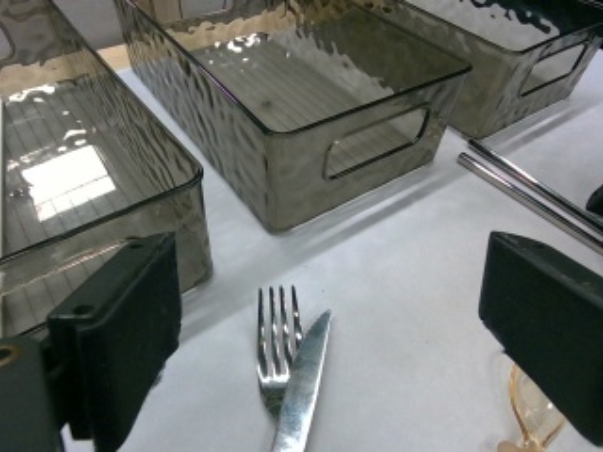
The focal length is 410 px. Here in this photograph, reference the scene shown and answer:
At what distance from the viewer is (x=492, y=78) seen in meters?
0.296

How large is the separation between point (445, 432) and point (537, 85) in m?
0.286

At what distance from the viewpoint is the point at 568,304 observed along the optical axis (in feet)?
0.236

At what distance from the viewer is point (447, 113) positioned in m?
0.278

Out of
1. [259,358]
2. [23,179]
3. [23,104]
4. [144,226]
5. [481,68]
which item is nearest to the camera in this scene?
[144,226]

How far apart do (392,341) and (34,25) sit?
0.351 metres

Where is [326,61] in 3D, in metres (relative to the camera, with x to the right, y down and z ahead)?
(0.024, -0.153, 0.379)

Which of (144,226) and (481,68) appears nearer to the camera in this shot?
(144,226)

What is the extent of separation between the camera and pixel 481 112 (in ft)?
1.039

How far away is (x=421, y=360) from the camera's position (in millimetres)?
206

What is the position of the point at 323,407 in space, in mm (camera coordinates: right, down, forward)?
(10, 84, 188)

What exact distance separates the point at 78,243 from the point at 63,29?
22.1 cm

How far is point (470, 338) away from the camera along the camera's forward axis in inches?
8.48

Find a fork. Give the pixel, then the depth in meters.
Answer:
[277, 339], 0.206 meters

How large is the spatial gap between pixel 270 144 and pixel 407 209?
11.9cm

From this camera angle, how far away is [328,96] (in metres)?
0.365

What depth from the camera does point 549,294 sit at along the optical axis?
2.99 inches

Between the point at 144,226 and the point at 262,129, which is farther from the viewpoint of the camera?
the point at 262,129
